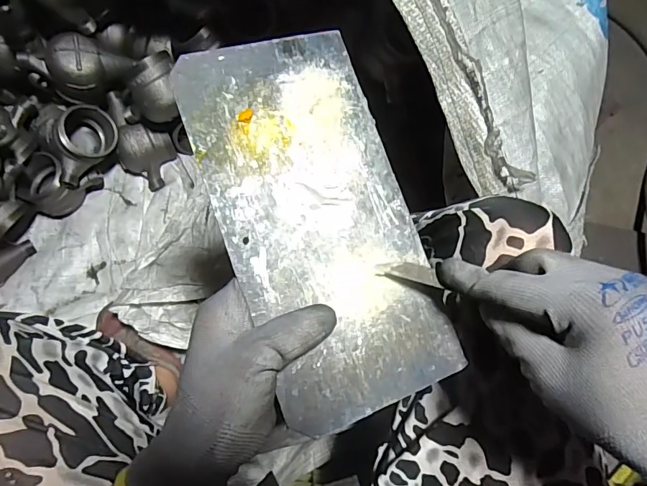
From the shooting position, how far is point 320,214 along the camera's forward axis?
276 mm

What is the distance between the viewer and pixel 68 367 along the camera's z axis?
1.013 ft

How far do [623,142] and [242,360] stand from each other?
0.994 metres

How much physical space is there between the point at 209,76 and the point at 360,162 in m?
0.107

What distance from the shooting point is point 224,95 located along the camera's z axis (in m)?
0.273

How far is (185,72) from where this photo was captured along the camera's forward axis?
268 millimetres

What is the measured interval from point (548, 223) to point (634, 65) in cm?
89.7

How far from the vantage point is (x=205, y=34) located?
0.667m

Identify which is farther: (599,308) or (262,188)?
(262,188)

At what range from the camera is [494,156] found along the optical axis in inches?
18.21

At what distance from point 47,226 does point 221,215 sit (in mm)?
666

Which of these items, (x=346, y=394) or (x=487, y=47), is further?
(x=487, y=47)

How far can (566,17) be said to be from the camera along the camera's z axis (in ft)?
1.858

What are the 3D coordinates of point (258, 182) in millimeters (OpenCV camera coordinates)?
(-39, -36, 269)

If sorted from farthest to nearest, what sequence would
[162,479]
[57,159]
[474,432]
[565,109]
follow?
1. [57,159]
2. [565,109]
3. [474,432]
4. [162,479]

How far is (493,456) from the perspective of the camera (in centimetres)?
31.8

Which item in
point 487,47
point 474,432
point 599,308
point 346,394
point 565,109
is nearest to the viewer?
point 599,308

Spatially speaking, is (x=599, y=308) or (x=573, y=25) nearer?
(x=599, y=308)

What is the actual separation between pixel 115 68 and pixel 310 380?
62.4 cm

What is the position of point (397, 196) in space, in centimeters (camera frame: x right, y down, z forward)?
(4.8, -3.0, 29.4)

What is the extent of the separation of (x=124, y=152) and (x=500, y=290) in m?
0.669

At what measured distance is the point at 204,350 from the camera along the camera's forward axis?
236 mm

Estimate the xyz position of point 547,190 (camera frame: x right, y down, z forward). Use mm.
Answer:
(266, -63, 534)
